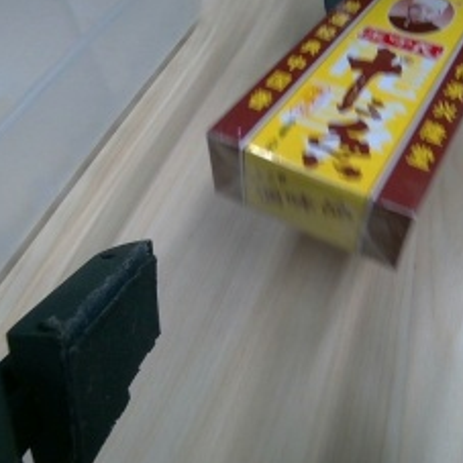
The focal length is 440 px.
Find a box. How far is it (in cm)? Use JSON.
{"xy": [327, 141], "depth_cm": 12.2}
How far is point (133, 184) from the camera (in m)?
0.187
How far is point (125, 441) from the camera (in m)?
0.132
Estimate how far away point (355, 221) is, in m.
0.118
